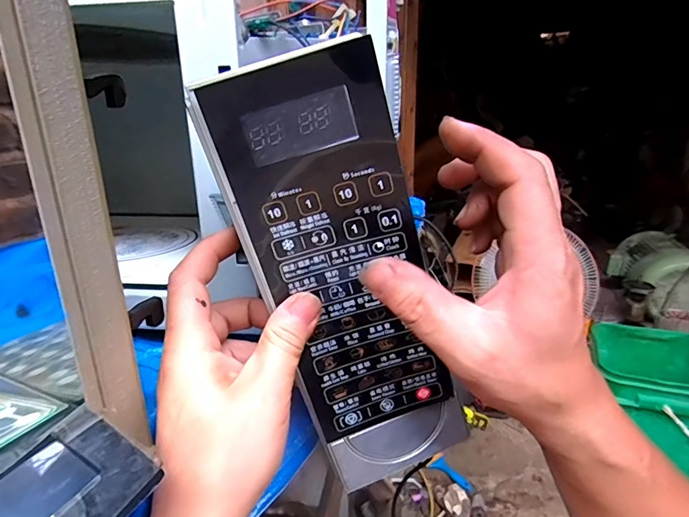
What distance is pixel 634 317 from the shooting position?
1950 mm

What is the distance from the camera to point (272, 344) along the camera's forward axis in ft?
0.73

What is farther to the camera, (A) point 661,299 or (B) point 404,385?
(A) point 661,299

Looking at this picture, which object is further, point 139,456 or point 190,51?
point 190,51

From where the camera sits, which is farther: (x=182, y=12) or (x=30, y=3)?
(x=182, y=12)

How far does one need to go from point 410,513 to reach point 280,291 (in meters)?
1.12

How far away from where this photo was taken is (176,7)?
0.886ft

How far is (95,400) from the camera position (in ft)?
0.60

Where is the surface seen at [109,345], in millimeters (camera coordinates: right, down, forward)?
(-103, 38, 190)

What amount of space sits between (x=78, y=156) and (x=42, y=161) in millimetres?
15

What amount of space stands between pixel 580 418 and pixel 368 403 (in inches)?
4.54

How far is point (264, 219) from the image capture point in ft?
0.74

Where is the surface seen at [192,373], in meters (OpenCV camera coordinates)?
(-0.071, 0.054, 0.204)

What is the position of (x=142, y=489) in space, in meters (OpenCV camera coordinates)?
(-0.076, 0.087, 0.164)

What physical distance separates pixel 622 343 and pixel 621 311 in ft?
3.11

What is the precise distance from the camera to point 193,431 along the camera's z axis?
0.628ft

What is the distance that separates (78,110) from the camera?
166 mm

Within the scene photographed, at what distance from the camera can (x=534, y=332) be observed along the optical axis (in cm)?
18.3

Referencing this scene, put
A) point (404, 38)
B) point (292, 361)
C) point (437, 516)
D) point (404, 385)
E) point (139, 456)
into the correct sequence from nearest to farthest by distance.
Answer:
point (139, 456) < point (292, 361) < point (404, 385) < point (437, 516) < point (404, 38)

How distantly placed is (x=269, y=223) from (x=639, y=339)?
1.44 metres

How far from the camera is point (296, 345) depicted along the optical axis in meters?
0.23

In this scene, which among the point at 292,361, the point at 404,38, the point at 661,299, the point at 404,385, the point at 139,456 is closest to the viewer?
the point at 139,456

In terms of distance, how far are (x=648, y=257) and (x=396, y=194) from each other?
7.953 ft
